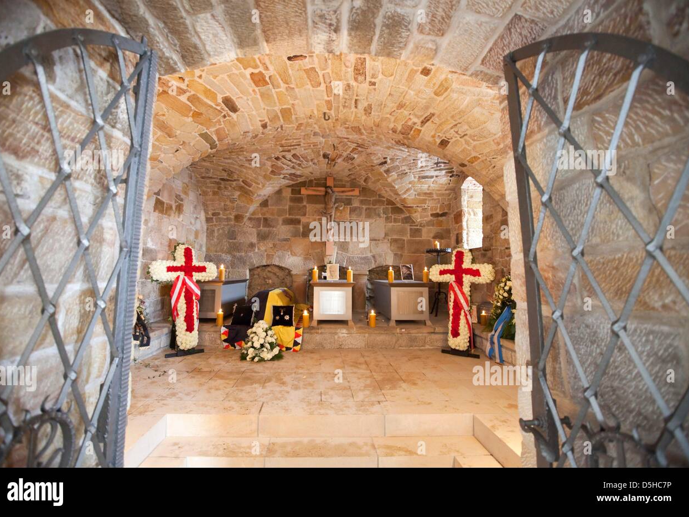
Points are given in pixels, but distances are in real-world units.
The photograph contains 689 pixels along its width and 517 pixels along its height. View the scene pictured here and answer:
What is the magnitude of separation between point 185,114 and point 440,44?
136 inches

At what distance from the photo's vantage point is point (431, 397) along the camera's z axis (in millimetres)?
2982

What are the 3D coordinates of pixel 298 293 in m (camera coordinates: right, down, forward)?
(-1.15, 0.89, 7.40)

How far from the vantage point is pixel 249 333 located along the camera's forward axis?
170 inches

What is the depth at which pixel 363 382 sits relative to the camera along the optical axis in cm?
335

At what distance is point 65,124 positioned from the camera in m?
0.97

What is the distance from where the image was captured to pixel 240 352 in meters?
4.49

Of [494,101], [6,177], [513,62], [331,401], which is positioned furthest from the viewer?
[494,101]

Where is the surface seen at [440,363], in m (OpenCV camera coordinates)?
(1.31, 1.45, 4.09)

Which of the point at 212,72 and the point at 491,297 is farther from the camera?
the point at 491,297

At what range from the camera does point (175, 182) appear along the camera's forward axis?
19.1 ft

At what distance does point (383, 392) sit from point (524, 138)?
2671 mm

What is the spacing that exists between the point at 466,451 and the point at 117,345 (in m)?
2.55

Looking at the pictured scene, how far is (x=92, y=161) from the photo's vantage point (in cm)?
107

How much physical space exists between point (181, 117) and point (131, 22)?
2887 millimetres

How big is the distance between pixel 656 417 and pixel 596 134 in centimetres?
87

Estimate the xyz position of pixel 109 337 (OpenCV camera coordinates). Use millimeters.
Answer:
(-820, 278, 1019)

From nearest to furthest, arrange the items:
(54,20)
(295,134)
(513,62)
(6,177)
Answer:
(6,177) < (54,20) < (513,62) < (295,134)

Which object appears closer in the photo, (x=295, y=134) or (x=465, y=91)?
(x=465, y=91)

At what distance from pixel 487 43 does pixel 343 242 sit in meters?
6.31

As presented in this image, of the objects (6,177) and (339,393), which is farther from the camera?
(339,393)

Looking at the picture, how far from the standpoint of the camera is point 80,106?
1023mm

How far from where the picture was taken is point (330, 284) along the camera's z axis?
5.27 metres
